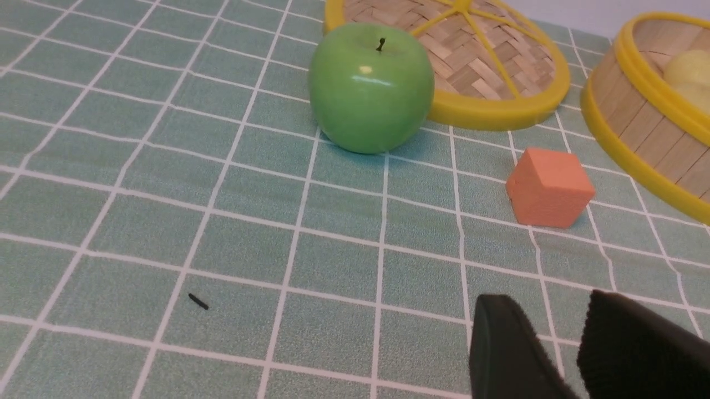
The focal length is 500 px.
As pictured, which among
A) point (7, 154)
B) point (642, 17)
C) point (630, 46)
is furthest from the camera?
point (642, 17)

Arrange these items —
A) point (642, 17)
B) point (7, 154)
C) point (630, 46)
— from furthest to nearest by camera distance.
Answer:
point (642, 17) > point (630, 46) > point (7, 154)

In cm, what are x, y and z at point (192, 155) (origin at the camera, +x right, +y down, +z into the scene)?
(-9.5, -2.9, 29.1)

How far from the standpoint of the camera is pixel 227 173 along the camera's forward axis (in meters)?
0.288

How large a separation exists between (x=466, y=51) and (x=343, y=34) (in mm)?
138

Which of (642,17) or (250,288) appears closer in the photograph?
(250,288)

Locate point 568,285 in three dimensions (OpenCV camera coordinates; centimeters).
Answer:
(12.3, 4.7, 29.4)

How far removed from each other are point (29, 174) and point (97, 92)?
0.075 m

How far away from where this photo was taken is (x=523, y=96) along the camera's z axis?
1.275 ft

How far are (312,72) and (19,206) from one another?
0.169 meters

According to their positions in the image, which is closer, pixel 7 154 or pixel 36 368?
pixel 36 368

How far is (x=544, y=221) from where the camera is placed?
32.0cm

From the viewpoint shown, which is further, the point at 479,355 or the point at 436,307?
the point at 436,307

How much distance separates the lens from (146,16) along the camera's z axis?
37.3 cm

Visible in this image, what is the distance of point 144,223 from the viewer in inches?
9.93

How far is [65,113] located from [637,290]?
354 millimetres

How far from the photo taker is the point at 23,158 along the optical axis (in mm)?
261

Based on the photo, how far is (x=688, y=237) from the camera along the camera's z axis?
0.353 meters

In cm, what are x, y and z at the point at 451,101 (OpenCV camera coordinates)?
(6.9, -7.6, 36.5)

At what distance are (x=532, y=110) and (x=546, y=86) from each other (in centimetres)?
3.7

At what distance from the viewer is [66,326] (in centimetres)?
20.9

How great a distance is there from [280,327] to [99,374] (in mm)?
75

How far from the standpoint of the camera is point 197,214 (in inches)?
10.38
